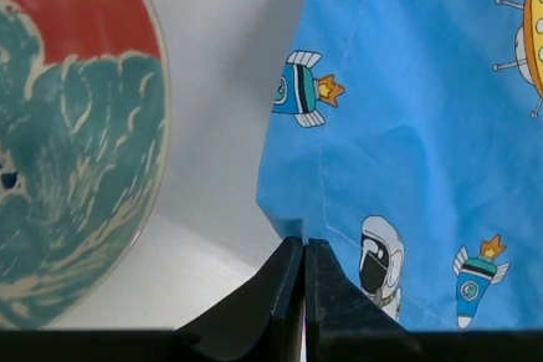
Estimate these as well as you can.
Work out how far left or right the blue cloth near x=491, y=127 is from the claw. I need to move sideways to line up with the blue cloth, and the move is 8.7 centimetres right.
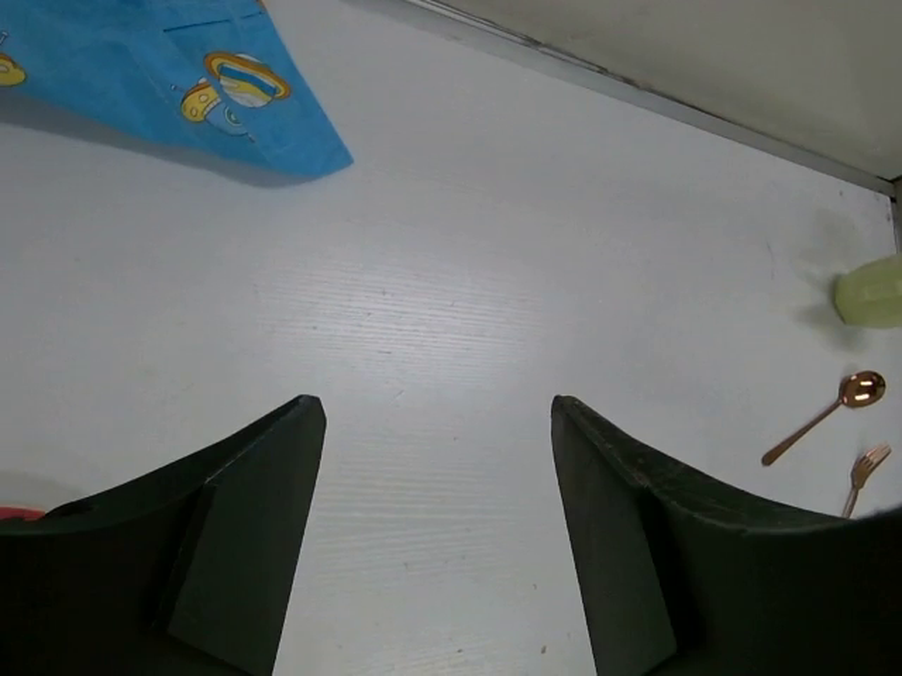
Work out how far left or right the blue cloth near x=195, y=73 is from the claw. I need to move sideways to line up with the blue cloth, and the move is 14.7 centimetres left.
